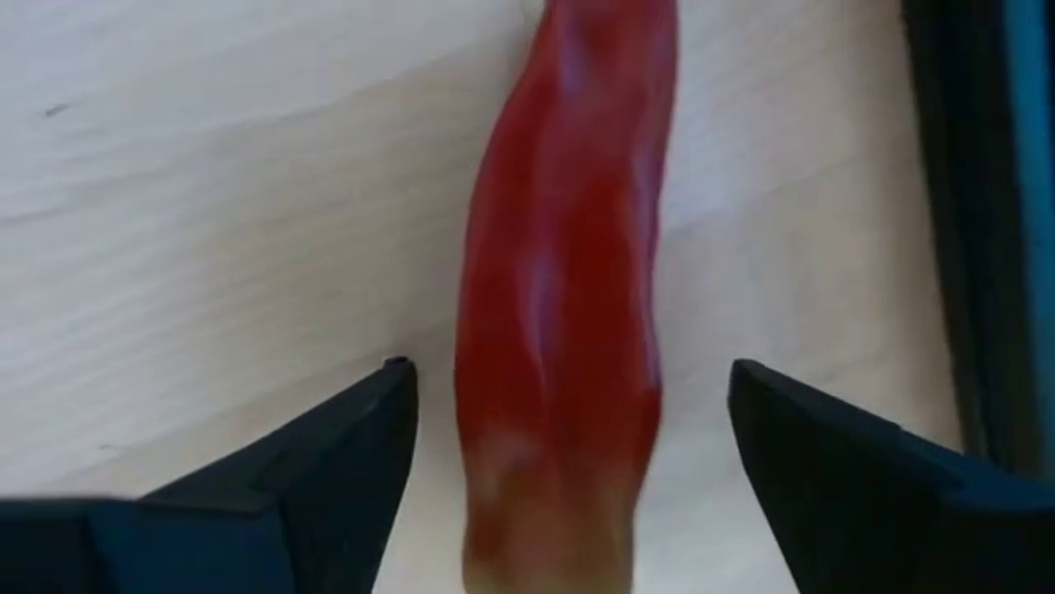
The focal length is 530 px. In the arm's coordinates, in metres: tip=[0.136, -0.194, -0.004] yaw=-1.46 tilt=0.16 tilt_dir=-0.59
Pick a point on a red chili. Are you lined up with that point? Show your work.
Red chili: pixel (567, 330)
Going straight down, the gripper lands at: (575, 389)
Offset right in the picture ≈ -0.005 m
Offset up in the picture ≈ 0.018 m
Picture right, in the arm's axes = (cos(yaw), sin(yaw)) = (cos(-1.46), sin(-1.46)) = (0.111, -0.994)
Picture up, in the arm's axes = (-sin(yaw), cos(yaw)) = (0.994, 0.111)
Move = offset right × picture right + offset up × picture up = -0.005 × (0.111, -0.994) + 0.018 × (0.994, 0.111) = (0.017, 0.007) m
New position = tip + move = (0.136, -0.194) + (0.017, 0.007) = (0.153, -0.187) m
Length of the move = √(0.017² + 0.007²) = 0.018 m
Lined up (within 0.02 m)? 0.018 < 0.02, so yes
